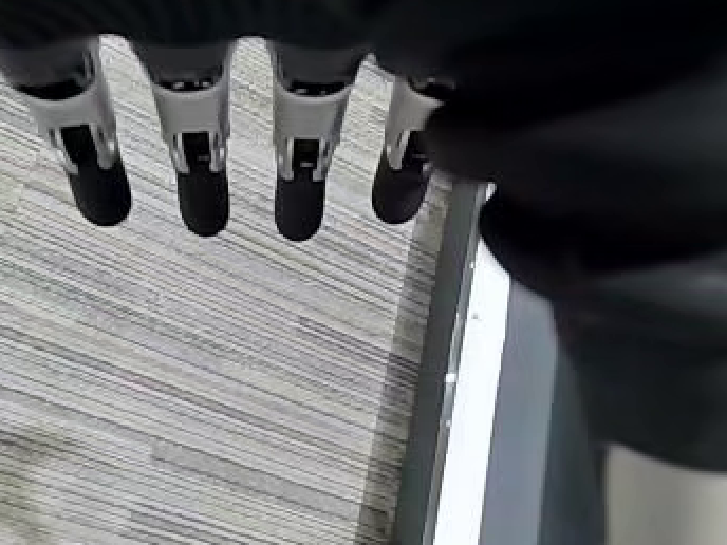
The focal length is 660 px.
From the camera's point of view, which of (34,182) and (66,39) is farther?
(34,182)

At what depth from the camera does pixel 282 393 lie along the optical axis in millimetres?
684

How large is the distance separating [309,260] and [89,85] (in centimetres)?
63.2

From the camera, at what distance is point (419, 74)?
0.224 feet

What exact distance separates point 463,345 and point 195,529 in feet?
1.017

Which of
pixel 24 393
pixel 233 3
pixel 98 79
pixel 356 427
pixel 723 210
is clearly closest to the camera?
pixel 723 210

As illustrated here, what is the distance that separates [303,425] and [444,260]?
0.268 m

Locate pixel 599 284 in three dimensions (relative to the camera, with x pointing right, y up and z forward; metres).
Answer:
(0.019, -0.001, 0.056)

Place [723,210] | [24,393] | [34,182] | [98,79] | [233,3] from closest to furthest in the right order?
1. [723,210]
2. [233,3]
3. [98,79]
4. [24,393]
5. [34,182]

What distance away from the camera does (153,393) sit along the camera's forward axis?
0.618m

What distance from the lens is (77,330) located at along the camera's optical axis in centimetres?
60.5

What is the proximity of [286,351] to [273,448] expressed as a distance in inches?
4.23

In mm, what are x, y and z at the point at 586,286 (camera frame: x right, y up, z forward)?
(18, -1, 57)

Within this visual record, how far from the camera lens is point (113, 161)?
6.19 inches

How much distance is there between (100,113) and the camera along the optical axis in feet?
0.464

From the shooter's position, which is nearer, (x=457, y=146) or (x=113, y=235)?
(x=457, y=146)

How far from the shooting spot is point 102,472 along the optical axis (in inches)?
22.40

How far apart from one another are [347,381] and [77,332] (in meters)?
0.291

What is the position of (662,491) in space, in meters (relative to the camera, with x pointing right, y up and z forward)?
(0.029, -0.022, 0.066)

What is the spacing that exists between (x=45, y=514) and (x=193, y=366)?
0.195 meters

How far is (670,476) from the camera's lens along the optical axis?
6.4 cm

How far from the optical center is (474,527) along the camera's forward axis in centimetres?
56.1

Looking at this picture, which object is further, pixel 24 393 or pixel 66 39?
pixel 24 393
